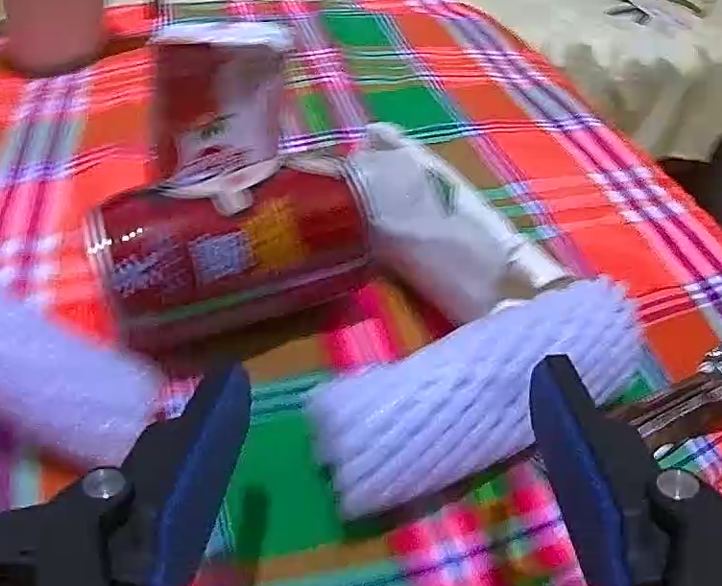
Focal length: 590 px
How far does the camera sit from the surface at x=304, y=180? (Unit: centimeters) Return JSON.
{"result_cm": 17.9}
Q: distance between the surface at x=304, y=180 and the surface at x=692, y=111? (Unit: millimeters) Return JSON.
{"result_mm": 793}
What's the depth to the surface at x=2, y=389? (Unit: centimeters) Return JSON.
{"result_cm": 12.9}
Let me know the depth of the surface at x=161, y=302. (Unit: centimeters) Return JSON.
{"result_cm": 15.9}
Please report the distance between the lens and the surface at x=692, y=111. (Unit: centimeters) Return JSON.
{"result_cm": 74.6}
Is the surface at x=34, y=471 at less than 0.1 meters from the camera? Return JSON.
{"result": false}
